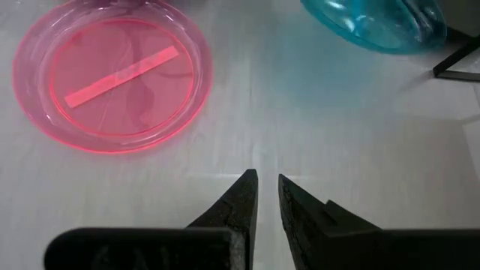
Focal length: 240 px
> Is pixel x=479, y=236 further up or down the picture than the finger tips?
down
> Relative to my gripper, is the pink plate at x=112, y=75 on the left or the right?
left
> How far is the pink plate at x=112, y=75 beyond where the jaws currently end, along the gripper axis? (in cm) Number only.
12.6
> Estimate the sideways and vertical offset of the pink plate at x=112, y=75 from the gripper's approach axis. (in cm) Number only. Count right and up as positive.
(-12.6, 3.0)
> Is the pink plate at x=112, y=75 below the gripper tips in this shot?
no
